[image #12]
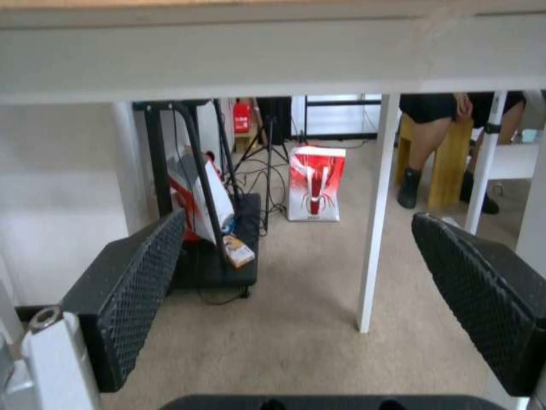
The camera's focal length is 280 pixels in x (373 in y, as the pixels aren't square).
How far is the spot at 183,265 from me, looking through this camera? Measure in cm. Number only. 114.3
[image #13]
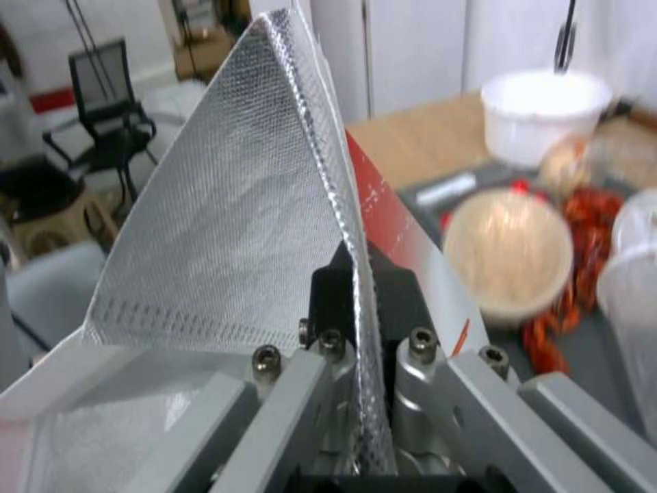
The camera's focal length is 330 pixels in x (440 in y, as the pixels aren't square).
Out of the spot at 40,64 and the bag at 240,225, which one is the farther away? spot at 40,64
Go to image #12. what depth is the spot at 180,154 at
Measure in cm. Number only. 131.6
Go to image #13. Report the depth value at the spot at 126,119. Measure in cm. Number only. 217.3
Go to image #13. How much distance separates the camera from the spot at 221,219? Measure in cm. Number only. 16.7
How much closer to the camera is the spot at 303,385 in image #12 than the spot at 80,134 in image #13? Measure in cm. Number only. 138.9
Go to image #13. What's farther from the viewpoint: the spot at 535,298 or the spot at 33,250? spot at 33,250
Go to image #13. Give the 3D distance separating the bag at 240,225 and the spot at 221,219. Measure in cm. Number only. 1.0
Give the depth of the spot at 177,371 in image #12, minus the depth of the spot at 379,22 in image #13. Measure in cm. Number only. -39.4
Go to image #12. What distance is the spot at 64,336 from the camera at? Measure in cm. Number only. 5.7
